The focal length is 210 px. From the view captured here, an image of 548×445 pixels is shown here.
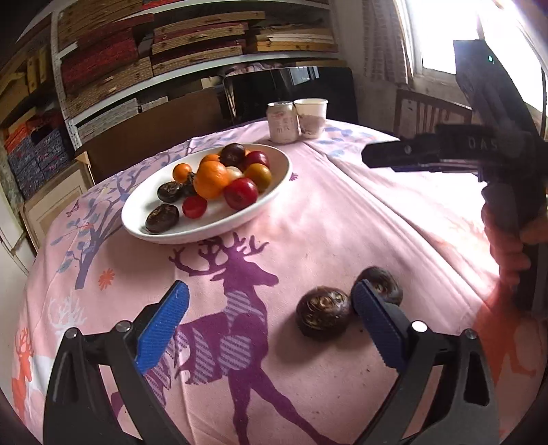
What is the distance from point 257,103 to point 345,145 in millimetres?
896

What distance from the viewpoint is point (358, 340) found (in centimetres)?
12.6

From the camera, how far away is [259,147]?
1.155 ft

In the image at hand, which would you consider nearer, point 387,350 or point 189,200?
point 387,350

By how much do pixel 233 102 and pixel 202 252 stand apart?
1.062 m

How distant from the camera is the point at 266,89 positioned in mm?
1035

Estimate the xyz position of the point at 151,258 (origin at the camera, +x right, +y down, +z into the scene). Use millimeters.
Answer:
(-141, 39, 218)

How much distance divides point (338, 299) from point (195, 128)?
118.1 cm

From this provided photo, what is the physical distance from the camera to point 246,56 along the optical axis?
971 millimetres

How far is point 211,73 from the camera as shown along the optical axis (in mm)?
1036

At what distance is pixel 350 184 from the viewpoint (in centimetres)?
27.5

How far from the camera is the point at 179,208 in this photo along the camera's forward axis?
0.279 m

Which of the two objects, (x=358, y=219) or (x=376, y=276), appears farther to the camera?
(x=358, y=219)

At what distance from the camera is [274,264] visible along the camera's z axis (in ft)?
0.639

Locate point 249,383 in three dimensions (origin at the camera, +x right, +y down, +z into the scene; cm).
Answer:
(-1.5, 10.8, 11.4)

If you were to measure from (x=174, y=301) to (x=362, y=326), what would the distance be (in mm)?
129

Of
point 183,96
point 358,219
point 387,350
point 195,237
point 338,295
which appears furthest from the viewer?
point 183,96

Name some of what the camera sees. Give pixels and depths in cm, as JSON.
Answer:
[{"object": "white oval plate", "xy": [137, 214], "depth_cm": 26.3}, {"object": "drink can", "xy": [282, 123], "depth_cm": 40.5}, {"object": "paper cup", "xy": [311, 116], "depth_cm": 39.8}]
